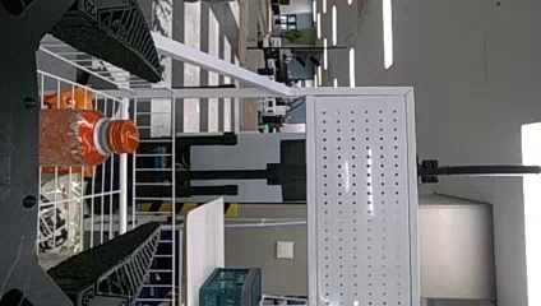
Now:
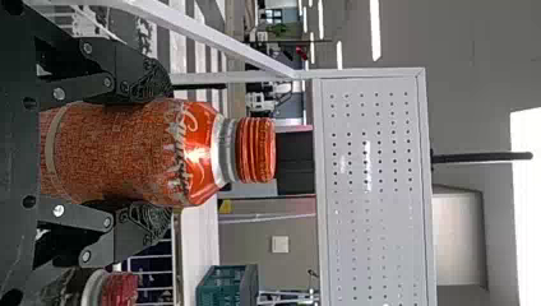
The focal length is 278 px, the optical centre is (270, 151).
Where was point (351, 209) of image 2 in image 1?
[339, 219]
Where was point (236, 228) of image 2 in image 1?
[242, 232]
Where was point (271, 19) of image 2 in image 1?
[285, 25]
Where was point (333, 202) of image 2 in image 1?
[323, 212]
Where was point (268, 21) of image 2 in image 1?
[282, 26]
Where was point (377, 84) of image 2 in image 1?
[367, 102]
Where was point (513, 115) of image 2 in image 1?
[524, 127]
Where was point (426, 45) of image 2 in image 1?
[438, 54]
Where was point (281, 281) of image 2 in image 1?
[286, 286]
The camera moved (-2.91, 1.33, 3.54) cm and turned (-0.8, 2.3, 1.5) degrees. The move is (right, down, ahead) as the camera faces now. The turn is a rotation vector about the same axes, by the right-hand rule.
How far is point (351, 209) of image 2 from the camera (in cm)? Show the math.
Same point in image 1: (339, 219)
Lens distortion: small
Without the rotation = (339, 219) rotated by (0.8, -2.3, -1.5) degrees = (329, 213)
Shift in x = 329 - 351 = -22 px
Pixels from centre = 329 - 270 = 59 px
Depth = (focal length · move right - pixels from centre · move ahead) / shift = (278 · (-2.91) - 59 · 3.54) / (-22) = (-808.98 - 208.86) / (-22) = -1017.84 / (-22) = 46.3 cm
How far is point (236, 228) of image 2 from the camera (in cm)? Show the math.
Same point in image 1: (242, 232)
Lens distortion: small
Without the rotation = (242, 232) rotated by (0.8, -2.3, -1.5) degrees = (233, 229)
Shift in x = 233 - 236 = -3 px, too small to triangulate
Estimated depth ≈ 210.5 cm
